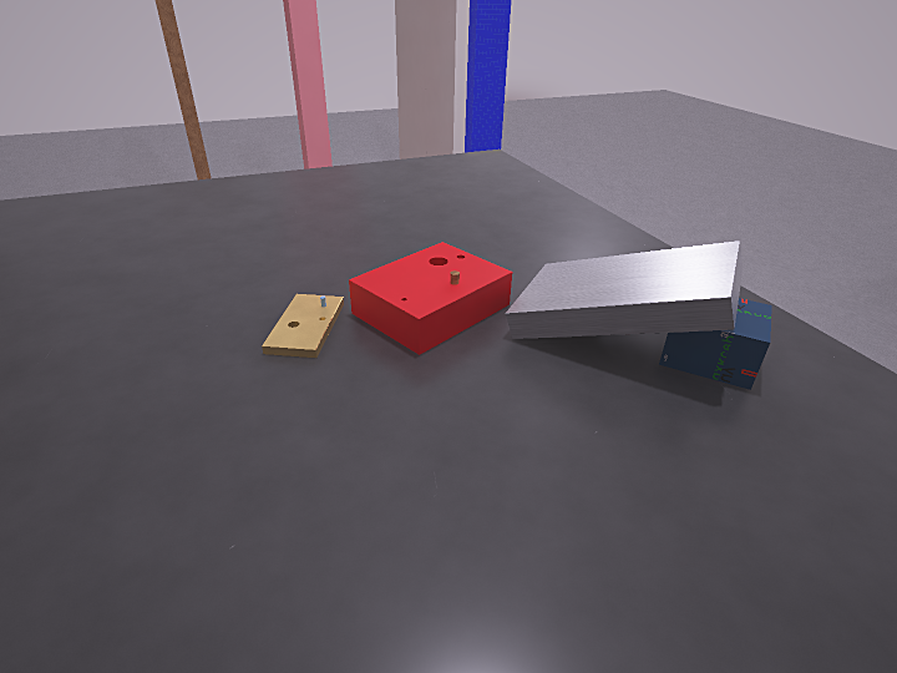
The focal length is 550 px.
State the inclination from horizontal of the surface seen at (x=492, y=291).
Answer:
about 89 degrees
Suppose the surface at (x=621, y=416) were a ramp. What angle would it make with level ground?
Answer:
about 0 degrees
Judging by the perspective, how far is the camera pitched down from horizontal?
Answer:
about 34 degrees
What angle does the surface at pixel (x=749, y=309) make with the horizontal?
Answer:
about 0 degrees
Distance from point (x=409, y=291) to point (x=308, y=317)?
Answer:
about 4.6 in
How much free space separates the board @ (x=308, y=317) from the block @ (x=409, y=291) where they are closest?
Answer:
about 0.6 in
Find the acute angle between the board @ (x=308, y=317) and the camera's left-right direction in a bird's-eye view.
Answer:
about 84 degrees
